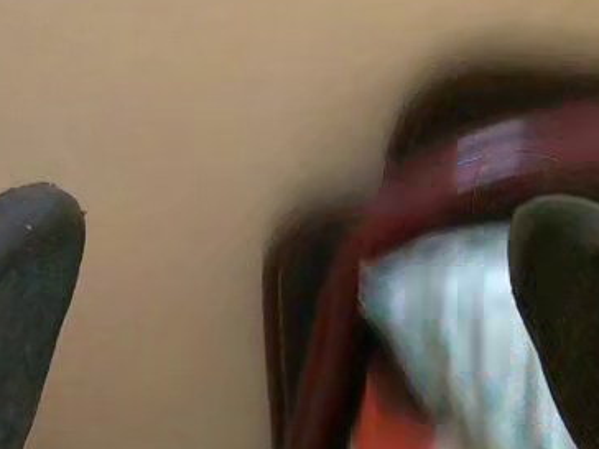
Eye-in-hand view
Depth reading at the spot at (430, 397)? A rough figure will do.
Answer:
49 centimetres
Estimate the distance between the camera and the spot at (384, 262). A rough figure will do.
Answer:
55 centimetres
Give me the direct distance from the spot at (552, 288) to the spot at (430, 397). A rough figure will do.
Answer:
42 centimetres
